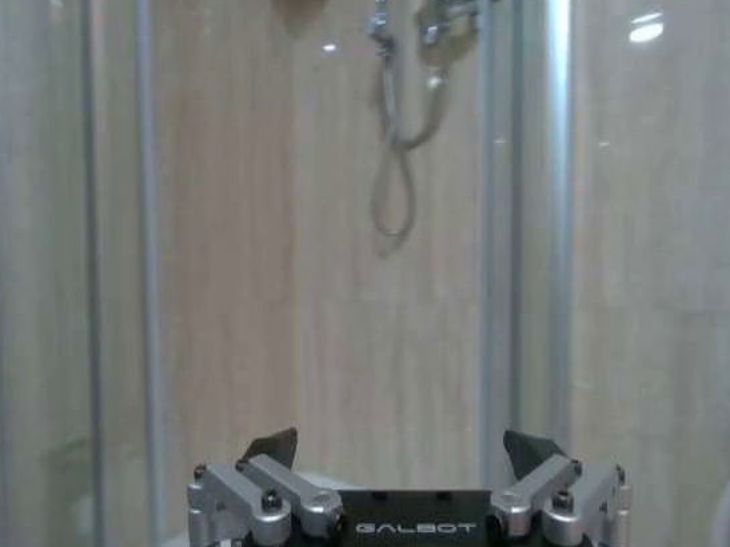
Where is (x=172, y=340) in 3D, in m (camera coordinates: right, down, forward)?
(-0.486, 0.129, 1.113)

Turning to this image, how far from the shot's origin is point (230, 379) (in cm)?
126.1

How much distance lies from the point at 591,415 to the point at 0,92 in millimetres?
1314

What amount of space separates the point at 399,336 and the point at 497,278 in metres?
0.313

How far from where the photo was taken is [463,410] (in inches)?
45.22

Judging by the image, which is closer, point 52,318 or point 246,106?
point 52,318

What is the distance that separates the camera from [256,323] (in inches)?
52.94

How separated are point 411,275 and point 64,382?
33.24 inches

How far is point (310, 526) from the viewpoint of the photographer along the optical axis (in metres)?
0.128

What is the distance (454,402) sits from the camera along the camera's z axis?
1164 millimetres

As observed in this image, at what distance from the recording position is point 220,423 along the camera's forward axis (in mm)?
1228

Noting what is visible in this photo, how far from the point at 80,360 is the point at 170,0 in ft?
2.251

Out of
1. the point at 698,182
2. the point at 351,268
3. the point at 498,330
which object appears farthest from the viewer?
the point at 351,268

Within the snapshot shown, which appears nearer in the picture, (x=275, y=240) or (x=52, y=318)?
(x=52, y=318)

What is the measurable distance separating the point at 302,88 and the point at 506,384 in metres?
0.973

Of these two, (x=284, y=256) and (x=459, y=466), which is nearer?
(x=459, y=466)

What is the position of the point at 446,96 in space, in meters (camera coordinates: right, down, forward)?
(0.228, -0.365, 1.206)

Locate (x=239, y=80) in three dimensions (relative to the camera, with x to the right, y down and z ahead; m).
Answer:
(-0.361, -0.419, 1.293)

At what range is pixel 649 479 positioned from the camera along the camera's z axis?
927mm

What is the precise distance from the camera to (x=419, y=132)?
4.089 feet

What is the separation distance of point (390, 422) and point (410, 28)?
0.861m

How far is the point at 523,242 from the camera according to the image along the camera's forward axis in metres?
1.083

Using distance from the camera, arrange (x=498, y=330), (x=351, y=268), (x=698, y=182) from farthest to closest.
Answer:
1. (x=351, y=268)
2. (x=498, y=330)
3. (x=698, y=182)
